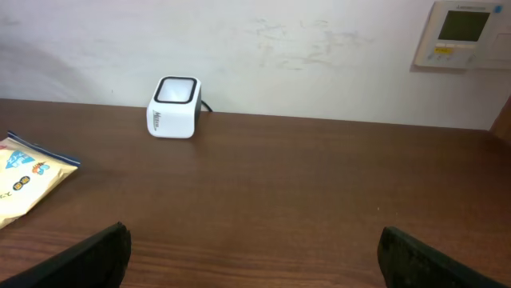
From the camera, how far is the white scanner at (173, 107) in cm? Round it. Approximately 48 cm
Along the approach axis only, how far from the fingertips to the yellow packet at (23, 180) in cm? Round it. Approximately 20 cm
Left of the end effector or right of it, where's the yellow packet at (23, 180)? Left
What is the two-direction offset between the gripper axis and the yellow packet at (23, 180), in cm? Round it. Left by 29 cm, down by 11 cm
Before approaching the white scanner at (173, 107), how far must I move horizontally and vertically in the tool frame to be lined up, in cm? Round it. Left by 15 cm, down by 7 cm
